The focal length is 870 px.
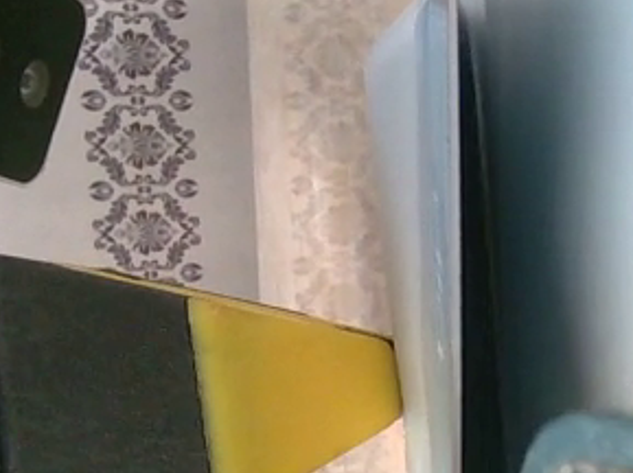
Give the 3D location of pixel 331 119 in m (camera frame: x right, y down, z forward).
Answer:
(0.006, -0.037, 0.284)

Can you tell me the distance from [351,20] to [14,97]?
0.096 m

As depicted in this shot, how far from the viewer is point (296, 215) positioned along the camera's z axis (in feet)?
1.215

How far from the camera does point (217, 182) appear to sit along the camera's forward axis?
24.63 inches

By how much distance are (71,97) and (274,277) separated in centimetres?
22.1

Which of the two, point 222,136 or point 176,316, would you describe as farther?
point 222,136

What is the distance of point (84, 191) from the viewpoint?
2.019ft

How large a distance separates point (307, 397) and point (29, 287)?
47mm

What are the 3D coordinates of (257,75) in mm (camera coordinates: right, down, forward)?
(-30, -88, 498)

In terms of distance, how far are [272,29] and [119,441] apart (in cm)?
30.9

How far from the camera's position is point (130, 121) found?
0.613 metres

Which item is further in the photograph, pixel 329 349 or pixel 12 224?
pixel 12 224

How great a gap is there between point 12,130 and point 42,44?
1.9 cm

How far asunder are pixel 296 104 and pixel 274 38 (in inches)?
2.76

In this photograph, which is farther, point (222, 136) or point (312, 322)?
point (222, 136)

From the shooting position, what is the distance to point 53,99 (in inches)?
7.84

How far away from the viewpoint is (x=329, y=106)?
28.3 cm

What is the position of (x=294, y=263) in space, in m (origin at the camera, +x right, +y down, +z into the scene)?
(-0.008, 0.013, 0.388)

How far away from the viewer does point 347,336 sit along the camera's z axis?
0.488 ft

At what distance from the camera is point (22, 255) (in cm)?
61.4

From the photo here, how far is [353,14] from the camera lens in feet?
0.790
